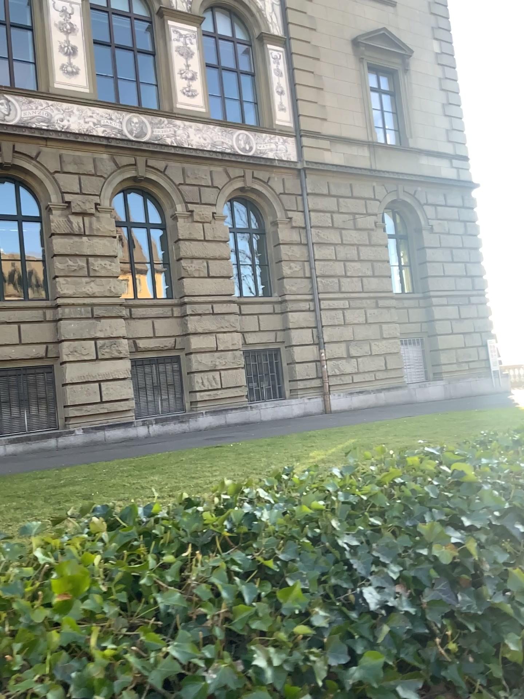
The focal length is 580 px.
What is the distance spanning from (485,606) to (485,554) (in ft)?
0.47

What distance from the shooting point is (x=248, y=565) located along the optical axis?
1.23m

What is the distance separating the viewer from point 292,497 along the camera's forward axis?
1.55 metres

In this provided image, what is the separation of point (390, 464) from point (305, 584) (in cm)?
71

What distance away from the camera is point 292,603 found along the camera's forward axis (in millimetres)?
1102

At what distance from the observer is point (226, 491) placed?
1.56 m

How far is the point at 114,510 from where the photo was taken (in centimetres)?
150

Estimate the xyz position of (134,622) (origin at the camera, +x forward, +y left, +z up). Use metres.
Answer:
(1.06, 0.23, -0.52)

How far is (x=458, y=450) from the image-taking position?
1.97 m

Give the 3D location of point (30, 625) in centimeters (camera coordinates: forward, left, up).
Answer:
(102, 41, -50)

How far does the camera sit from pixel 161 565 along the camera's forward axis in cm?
124

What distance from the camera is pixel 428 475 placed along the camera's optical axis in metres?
1.66

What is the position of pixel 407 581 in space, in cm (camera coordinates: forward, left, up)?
(123, -31, -51)

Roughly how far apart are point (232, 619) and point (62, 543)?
16.8 inches

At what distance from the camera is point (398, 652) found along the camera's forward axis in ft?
3.52
